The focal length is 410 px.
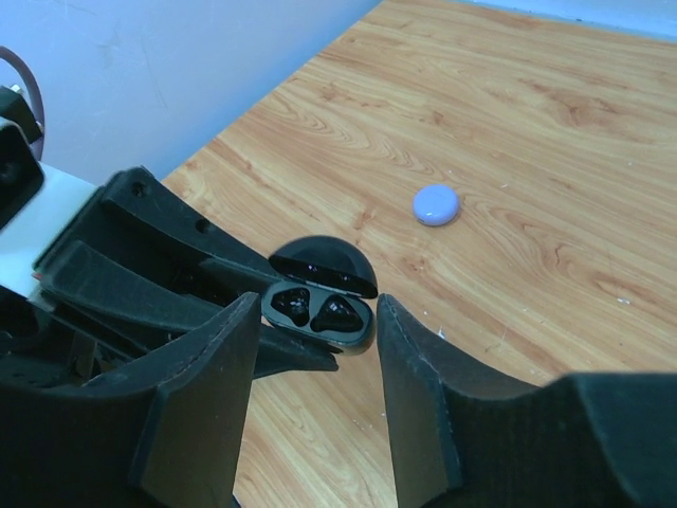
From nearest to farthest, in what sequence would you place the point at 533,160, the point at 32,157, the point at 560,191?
1. the point at 32,157
2. the point at 560,191
3. the point at 533,160

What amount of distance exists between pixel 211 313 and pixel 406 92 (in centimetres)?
51.0

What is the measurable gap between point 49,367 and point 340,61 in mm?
602

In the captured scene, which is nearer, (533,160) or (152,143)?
(533,160)

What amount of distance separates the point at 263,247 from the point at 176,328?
333mm

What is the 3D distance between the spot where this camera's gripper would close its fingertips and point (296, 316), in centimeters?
2.0

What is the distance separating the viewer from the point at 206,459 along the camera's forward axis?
8.8cm

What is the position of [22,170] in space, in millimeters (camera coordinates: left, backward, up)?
(126, -164, 32)

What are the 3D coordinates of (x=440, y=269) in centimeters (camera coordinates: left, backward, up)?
(-10.7, -42.0, -1.8)

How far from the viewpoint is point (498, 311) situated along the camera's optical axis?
1.247 feet

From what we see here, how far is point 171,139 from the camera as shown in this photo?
0.651 m

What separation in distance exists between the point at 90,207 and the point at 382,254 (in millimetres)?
315

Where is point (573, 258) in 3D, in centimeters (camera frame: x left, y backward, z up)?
(-22.6, -38.7, -0.7)

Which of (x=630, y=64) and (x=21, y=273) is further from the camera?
(x=630, y=64)

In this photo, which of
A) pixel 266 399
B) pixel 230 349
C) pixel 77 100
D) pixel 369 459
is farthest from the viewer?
pixel 77 100

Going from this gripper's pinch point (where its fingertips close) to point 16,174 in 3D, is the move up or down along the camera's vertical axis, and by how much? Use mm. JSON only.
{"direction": "up", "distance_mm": 50}

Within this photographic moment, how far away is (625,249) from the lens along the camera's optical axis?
37.9 cm

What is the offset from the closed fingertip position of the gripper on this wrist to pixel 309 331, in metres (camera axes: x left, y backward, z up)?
(0.004, -0.014, -0.012)

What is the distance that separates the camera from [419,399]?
3.04 inches

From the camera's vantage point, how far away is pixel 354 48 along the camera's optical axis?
27.26 inches

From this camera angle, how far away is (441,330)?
385 millimetres

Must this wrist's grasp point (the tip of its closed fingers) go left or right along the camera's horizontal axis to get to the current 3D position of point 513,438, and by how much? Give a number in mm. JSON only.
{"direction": "right", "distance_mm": 26}

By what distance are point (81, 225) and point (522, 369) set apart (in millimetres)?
337

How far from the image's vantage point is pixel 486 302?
0.388m

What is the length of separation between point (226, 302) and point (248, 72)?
0.574m

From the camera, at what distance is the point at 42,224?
17.6cm

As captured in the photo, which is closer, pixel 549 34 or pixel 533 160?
pixel 533 160
